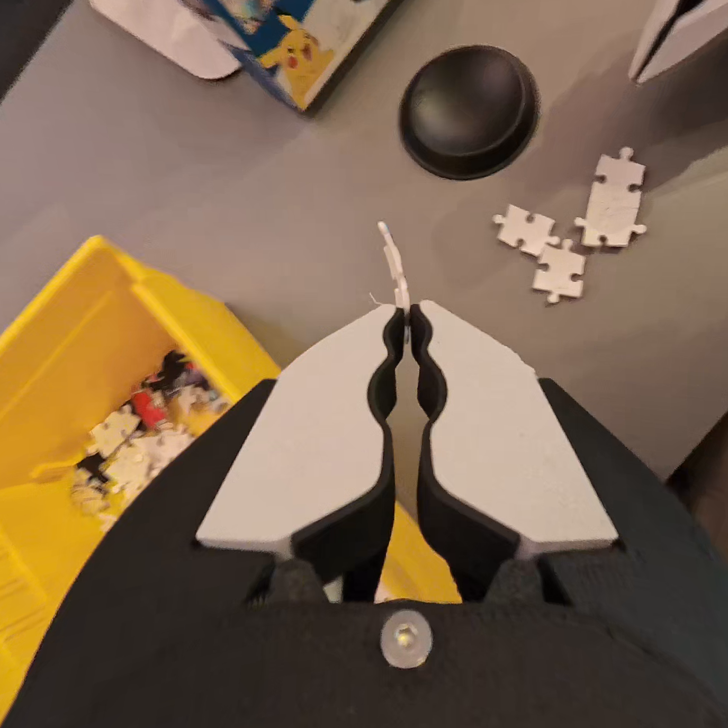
### How much larger is the depth of the point at [108, 181] than that of the point at [596, 411]? A rough figure will do. Tell me briefly.
It's 11 cm farther away.

### Which of the point at [223, 84] and the point at [123, 269] is the camera farther from? Tell me briefly.
Probably the point at [223, 84].

### is the point at [63, 151] closer than 70 cm to the camera
Reply YES or NO.
YES

### Compute the norm of the vector from the point at [596, 411] to the point at [223, 84]. A rough figure will do. Tell me briefly.
About 35 cm, straight-line.

### The point at [227, 104] is how far from the camera? A rough figure will do. Tell me briefly.
It's about 32 cm away.

### Quick check: how far is the point at [63, 151] from the point at [227, 104]? A rough figure will do. Tell me briefly.
Around 15 cm, point to point.

### what depth is the point at [142, 138] at
A rough figure will do. Tell me briefly.
Looks like 34 cm.

